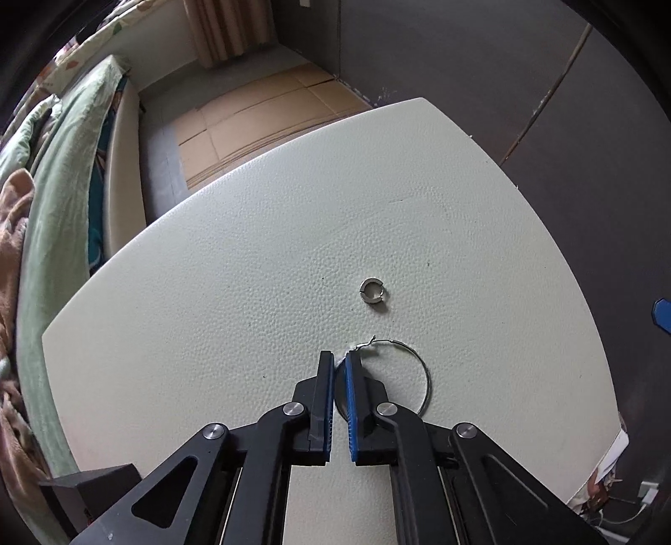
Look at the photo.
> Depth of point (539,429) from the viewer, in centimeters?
about 11 centimeters
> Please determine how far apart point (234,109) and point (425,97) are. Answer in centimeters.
about 71 centimeters
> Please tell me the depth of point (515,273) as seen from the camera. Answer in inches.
about 5 inches
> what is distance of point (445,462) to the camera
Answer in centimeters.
about 6 centimeters
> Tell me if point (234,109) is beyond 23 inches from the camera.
yes
